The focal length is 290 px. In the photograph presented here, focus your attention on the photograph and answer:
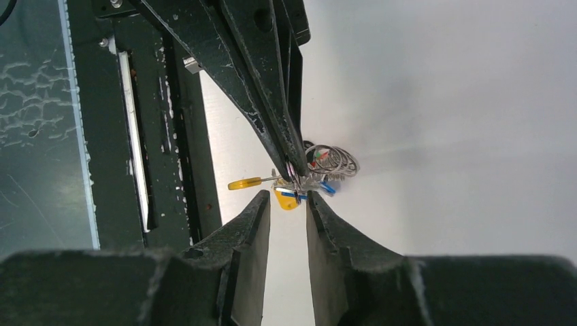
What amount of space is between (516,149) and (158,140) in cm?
43.0

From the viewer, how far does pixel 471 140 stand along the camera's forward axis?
343mm

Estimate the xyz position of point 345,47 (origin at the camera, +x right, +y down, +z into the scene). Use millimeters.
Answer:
(66, -140, 354)

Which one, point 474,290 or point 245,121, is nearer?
point 474,290

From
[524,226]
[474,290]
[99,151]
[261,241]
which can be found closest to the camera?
[474,290]

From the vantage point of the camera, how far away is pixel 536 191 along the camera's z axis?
1.104 ft

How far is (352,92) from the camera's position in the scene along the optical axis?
0.353 metres

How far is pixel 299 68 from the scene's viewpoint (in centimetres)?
17.6

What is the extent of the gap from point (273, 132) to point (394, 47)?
0.275 metres

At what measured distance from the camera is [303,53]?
14.06 inches

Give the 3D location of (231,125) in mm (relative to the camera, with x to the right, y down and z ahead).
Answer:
(-74, -47, 362)

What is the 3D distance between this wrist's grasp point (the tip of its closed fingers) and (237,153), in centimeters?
22.3

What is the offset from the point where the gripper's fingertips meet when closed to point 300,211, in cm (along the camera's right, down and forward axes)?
(1.3, 4.1, 20.5)

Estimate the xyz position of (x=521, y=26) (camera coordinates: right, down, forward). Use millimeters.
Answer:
(271, -161, 341)

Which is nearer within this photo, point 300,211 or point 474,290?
point 474,290

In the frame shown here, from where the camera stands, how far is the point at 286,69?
0.152 m

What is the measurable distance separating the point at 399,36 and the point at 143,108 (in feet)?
1.077

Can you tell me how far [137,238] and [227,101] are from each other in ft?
0.667

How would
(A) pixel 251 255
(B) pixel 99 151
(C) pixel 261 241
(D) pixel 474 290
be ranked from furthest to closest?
1. (B) pixel 99 151
2. (C) pixel 261 241
3. (A) pixel 251 255
4. (D) pixel 474 290

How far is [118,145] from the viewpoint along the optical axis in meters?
0.366

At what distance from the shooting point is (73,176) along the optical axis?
0.368 meters

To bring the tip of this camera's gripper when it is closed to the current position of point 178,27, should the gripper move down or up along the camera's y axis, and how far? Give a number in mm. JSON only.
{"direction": "up", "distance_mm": 71}

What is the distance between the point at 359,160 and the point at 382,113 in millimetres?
63

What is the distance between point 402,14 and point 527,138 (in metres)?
0.208

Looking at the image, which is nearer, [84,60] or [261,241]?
[261,241]

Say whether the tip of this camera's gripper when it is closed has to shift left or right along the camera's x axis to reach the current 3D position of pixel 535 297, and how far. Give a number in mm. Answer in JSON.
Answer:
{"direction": "right", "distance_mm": 28}

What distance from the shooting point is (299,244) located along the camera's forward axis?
354mm
